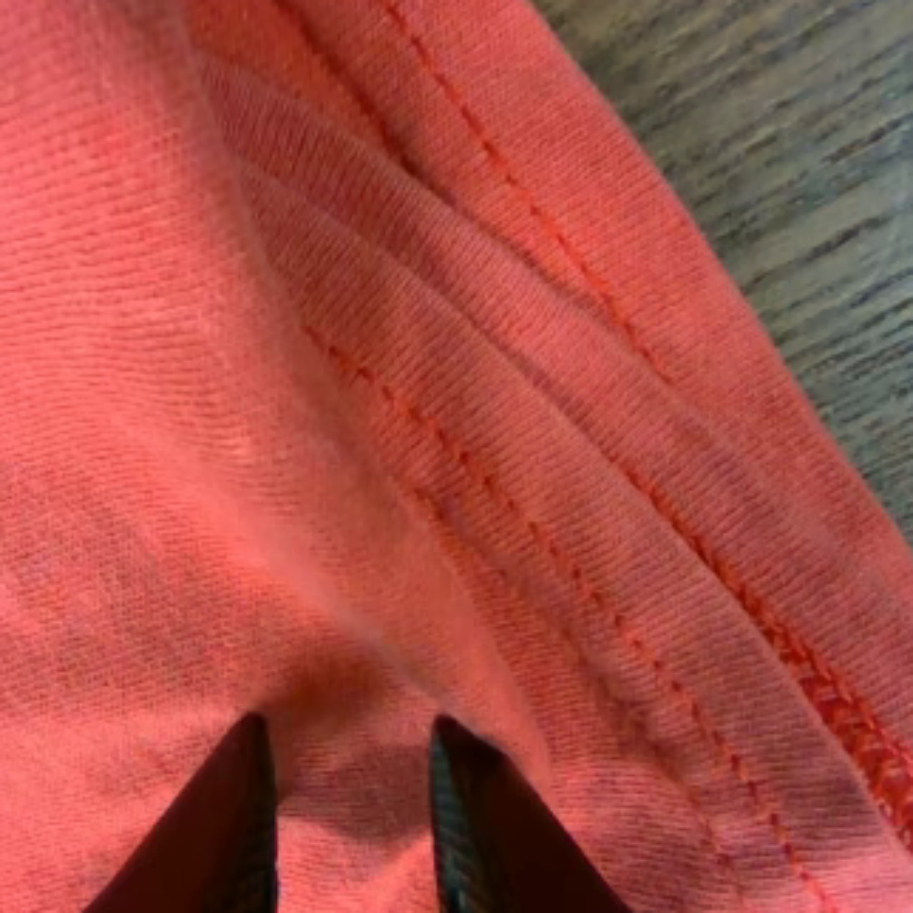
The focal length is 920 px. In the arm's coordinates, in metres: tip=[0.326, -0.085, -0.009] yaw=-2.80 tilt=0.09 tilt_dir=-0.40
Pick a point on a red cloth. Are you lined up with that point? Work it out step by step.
Red cloth: pixel (129, 361)
Spot straight below the gripper: (372, 762)
Gap right in the image ~ -0.021 m
Gap up in the image ~ 0.042 m
Image right, in the arm's axes = (cos(yaw), sin(yaw)) = (cos(-2.80), sin(-2.80)) = (-0.942, -0.335)
Image up, in the arm's axes = (-sin(yaw), cos(yaw)) = (0.335, -0.942)
Move = gap right * image right + gap up * image up = -0.021 * (-0.942, -0.335) + 0.042 * (0.335, -0.942) = (0.034, -0.033) m
Target = tip + move = (0.326, -0.085) + (0.034, -0.033) = (0.360, -0.118) m
Length of the move = sqrt(0.034**2 + (-0.033)**2) = 0.047 m
Lined up (within 0.02 m)? 0.047 >= 0.02, so no
